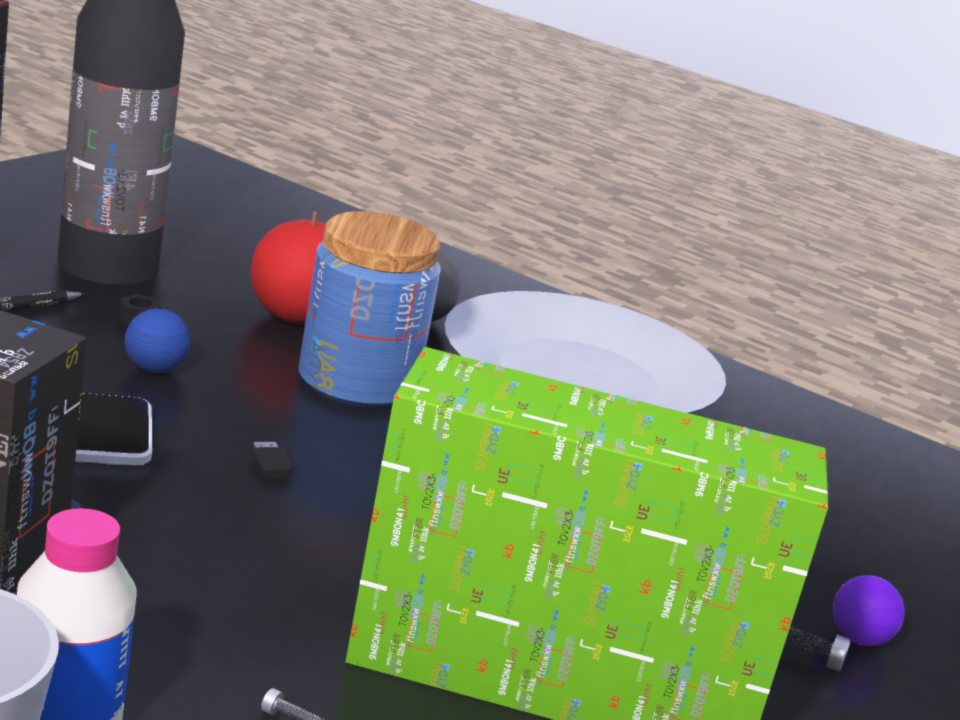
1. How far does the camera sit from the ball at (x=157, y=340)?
1.004 meters
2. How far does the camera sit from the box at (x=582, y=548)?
0.727 meters
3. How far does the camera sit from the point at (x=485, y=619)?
0.751 meters
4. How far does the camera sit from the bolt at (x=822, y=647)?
0.854 meters
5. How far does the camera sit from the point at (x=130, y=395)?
0.994 meters
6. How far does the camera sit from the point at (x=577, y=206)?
3.737 meters
